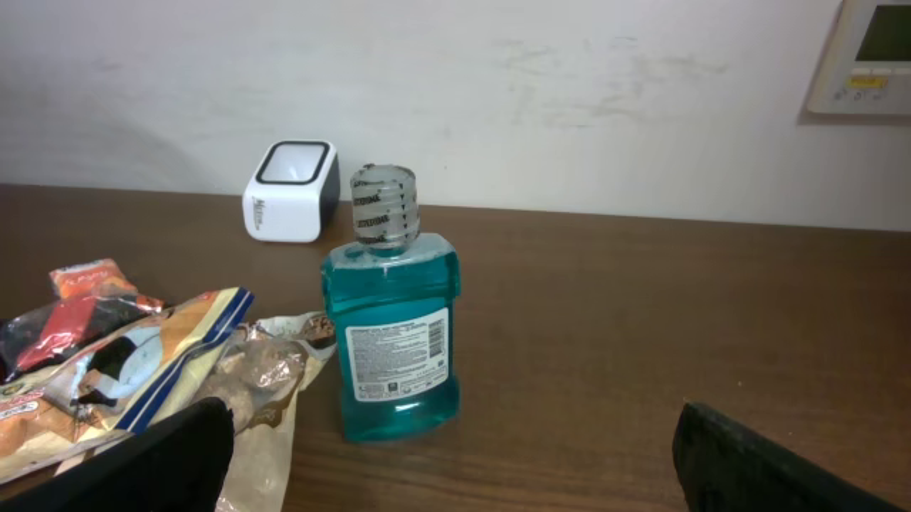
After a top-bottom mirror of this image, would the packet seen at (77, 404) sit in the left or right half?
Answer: left
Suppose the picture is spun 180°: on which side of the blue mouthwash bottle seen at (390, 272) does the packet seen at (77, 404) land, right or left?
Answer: right
